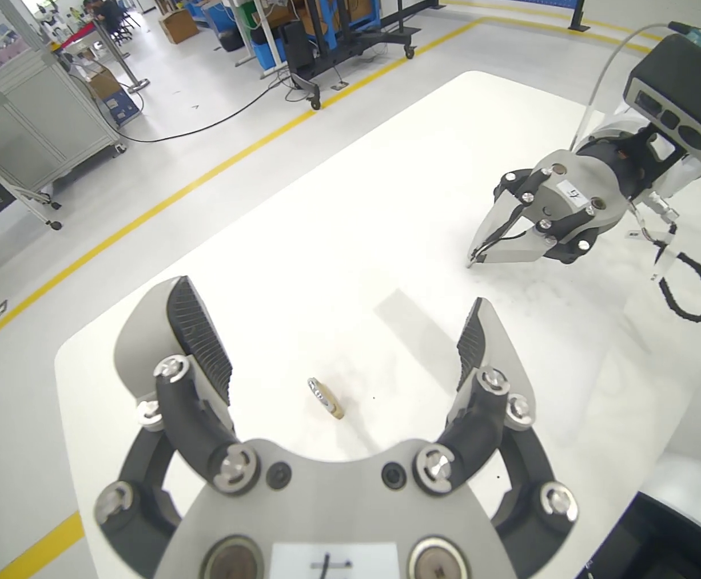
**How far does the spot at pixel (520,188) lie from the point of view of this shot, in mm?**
220 millimeters.

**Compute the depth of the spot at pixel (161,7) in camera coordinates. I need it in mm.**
5339 millimeters.

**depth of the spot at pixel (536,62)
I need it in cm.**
186 centimeters.

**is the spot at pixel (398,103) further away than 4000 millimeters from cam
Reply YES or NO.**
NO.

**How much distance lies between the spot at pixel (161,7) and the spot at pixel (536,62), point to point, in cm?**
808 centimeters.

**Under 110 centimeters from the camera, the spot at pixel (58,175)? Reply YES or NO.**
NO.

